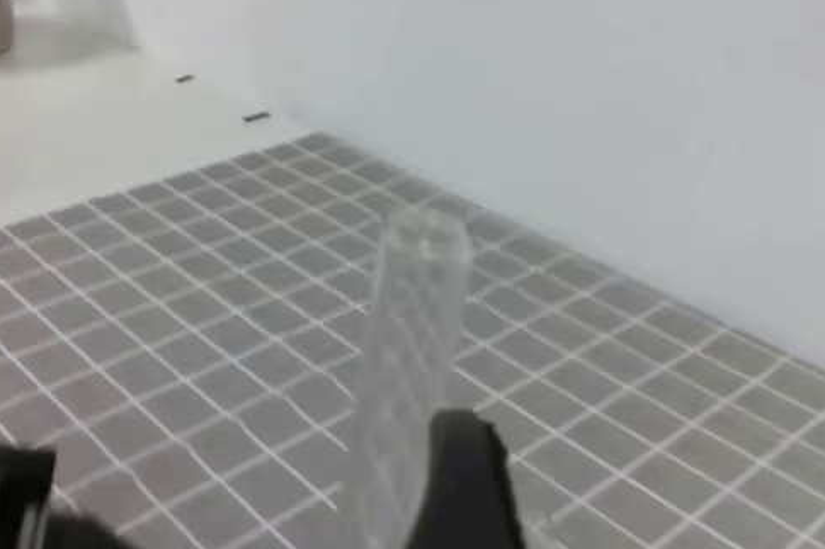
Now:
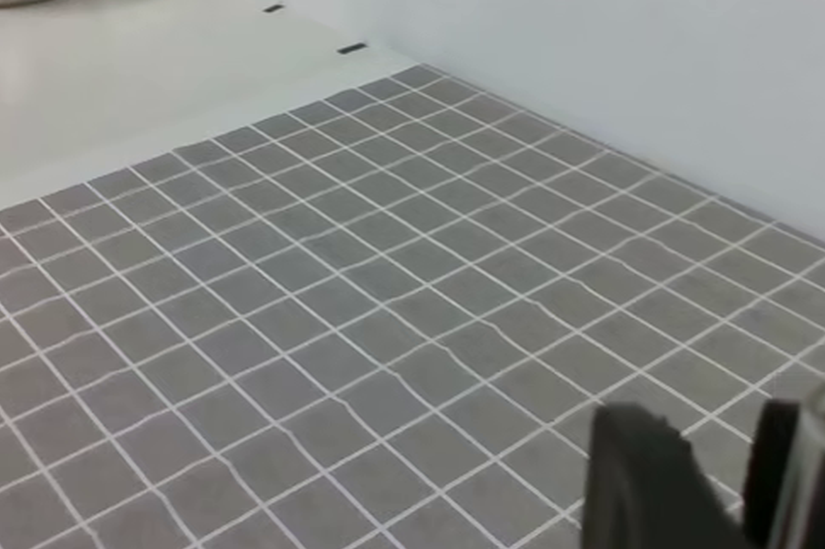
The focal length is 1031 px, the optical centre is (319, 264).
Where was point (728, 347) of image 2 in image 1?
[574, 378]
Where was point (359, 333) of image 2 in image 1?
[253, 362]
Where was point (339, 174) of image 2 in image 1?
[240, 224]
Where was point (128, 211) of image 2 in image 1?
[41, 253]
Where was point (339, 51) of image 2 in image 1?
[244, 119]
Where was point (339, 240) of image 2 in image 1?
[238, 283]
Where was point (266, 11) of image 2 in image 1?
[176, 81]
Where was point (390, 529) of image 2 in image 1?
[276, 526]
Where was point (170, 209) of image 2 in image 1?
[82, 253]
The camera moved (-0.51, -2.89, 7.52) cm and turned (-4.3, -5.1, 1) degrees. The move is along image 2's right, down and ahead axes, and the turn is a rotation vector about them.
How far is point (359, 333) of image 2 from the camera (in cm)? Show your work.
In image 1: (253, 362)
Lens distortion: small
With the camera's turn undone = (253, 362) rotated by (4.3, 5.1, -1) degrees = (346, 285)
Shift in y = 285 - 333 = -48 px
Pixels from centre = 285 - 264 = 21 px
Depth = (focal length · move down - pixels from centre · move ahead) / shift = (1031 · (-2.89) - 21 · 7.52) / (-48) = (-2979.59 - 157.92) / (-48) = -3137.51 / (-48) = 65.4 cm
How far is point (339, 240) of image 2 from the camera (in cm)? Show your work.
In image 1: (238, 283)
Lens distortion: small
With the camera's turn undone = (238, 283) rotated by (4.3, 5.1, -1) degrees = (330, 206)
Shift in y = 206 - 240 = -34 px
Pixels from centre = 206 - 264 = -58 px
Depth = (focal length · move down - pixels from centre · move ahead) / shift = (1031 · (-2.89) - (-58) · 7.52) / (-34) = (-2979.59 - (-436.16)) / (-34) = -2543.43 / (-34) = 74.8 cm
